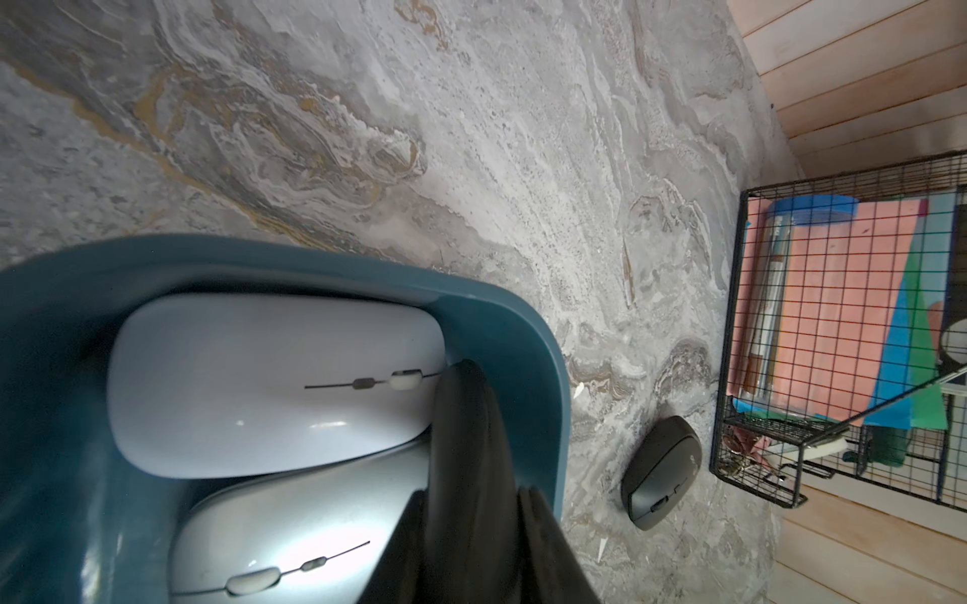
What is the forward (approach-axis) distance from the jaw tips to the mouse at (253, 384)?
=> 2.5 cm.
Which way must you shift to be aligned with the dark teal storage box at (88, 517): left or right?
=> Left.
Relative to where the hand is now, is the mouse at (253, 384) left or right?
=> Left.
